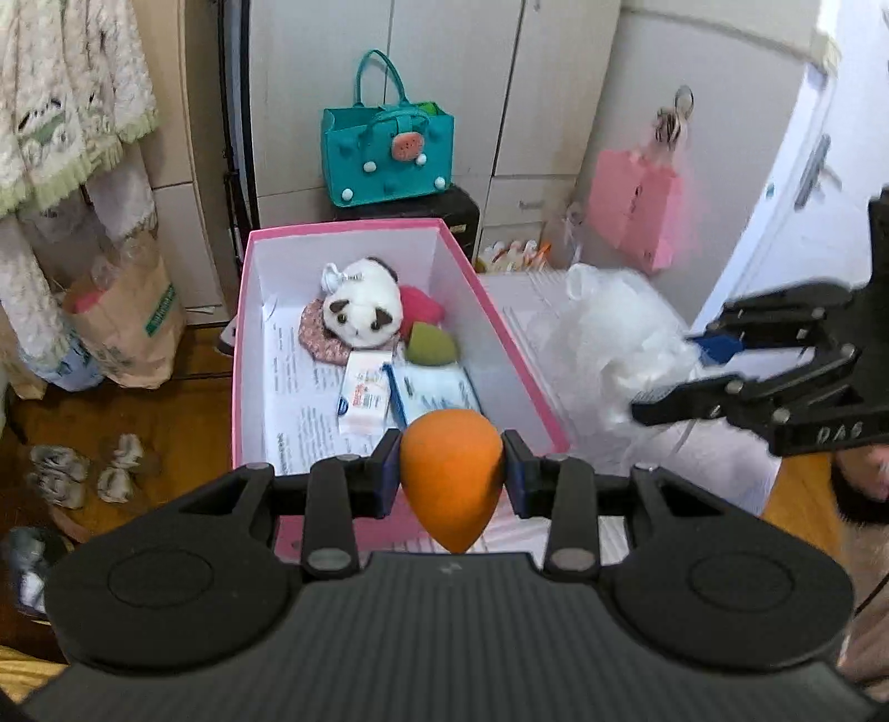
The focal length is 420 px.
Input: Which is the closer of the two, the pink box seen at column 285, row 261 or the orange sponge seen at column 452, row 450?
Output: the orange sponge
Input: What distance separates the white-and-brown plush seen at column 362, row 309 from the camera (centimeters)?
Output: 36.8 cm
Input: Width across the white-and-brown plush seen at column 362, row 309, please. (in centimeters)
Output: 7.1 cm
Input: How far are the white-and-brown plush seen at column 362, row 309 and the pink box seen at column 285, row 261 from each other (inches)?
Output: 4.4 in
